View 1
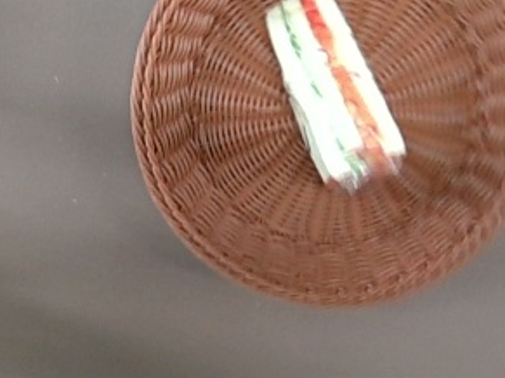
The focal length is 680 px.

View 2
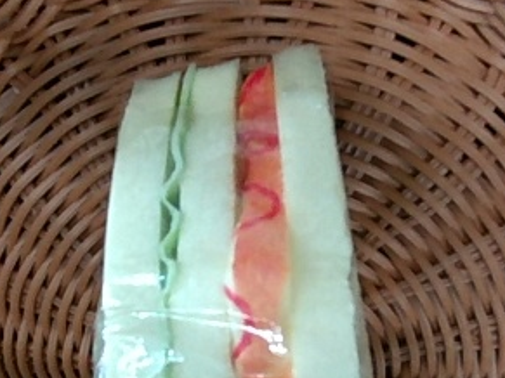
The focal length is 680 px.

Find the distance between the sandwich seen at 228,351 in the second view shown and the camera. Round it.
0.12 m

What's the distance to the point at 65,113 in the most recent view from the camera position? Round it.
0.19 m

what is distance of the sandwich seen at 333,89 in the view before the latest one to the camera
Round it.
0.44 m

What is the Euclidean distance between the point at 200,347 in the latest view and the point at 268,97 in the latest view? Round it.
0.06 m

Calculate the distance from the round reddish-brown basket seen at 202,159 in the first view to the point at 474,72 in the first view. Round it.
0.22 m

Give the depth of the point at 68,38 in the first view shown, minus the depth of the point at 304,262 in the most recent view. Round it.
0.40 m

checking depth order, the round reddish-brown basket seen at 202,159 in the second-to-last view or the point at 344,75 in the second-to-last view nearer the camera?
the point at 344,75 in the second-to-last view

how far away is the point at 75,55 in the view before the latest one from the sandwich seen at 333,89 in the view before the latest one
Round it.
0.22 m

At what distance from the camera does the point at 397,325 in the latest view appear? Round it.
0.19 m

